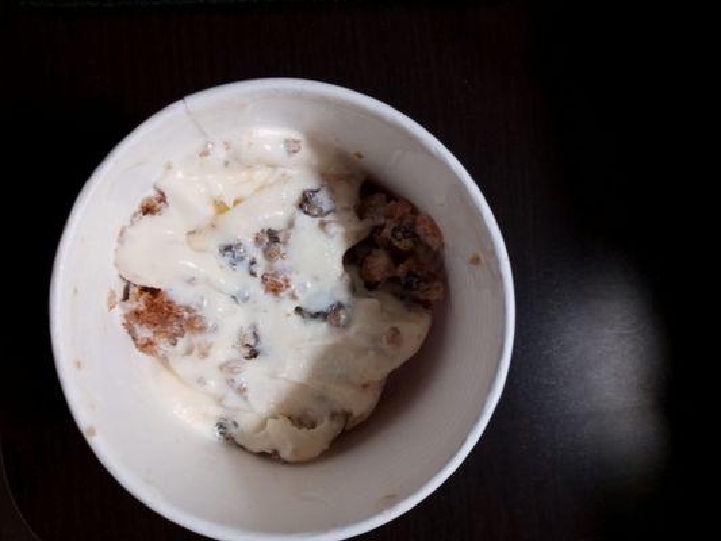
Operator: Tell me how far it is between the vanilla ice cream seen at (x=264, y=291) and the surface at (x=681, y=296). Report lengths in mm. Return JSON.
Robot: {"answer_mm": 95}
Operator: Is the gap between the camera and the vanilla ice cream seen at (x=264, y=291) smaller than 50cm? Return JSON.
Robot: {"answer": true}
